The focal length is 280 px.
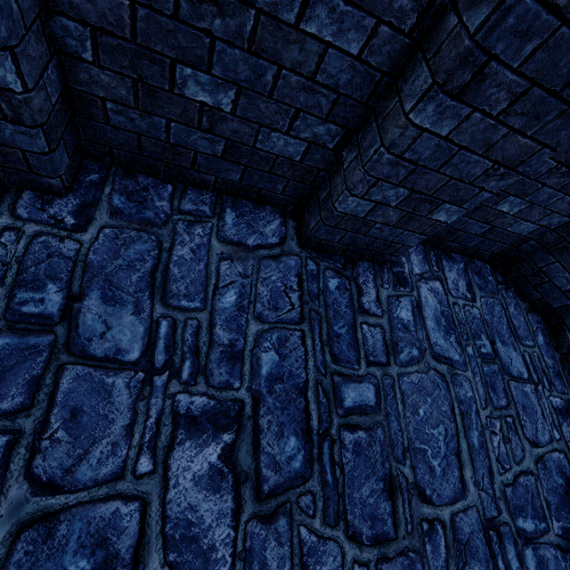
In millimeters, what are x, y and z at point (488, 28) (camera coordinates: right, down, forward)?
(828, -1042, 1160)

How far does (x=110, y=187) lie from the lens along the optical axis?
2.12 meters

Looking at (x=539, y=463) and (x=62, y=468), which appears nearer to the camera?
(x=62, y=468)

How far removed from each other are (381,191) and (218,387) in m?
1.71

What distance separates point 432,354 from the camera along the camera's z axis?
8.86 ft

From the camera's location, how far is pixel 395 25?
1.43 m

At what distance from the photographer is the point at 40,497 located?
1.36 m

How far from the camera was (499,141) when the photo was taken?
5.28ft

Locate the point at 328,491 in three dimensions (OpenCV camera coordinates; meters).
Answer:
(0.28, 1.35, 1.87)

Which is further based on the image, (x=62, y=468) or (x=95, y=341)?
(x=95, y=341)

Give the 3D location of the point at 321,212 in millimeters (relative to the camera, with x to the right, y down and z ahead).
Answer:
(298, -584, 2295)

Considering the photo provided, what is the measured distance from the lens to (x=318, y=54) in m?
1.54

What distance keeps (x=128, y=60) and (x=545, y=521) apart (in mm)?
4568

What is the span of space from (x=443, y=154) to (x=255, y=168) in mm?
1307

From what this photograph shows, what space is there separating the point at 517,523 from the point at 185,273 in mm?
3332

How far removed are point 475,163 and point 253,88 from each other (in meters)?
1.42

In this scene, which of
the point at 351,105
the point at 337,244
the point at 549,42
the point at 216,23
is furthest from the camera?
the point at 337,244

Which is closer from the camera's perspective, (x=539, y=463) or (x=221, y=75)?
(x=221, y=75)

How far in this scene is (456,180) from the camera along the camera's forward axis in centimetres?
188

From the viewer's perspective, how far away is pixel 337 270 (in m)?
2.66

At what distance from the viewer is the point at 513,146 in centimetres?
164

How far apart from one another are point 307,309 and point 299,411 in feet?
2.57

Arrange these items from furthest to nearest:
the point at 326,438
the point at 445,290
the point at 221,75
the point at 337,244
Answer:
the point at 445,290
the point at 337,244
the point at 326,438
the point at 221,75
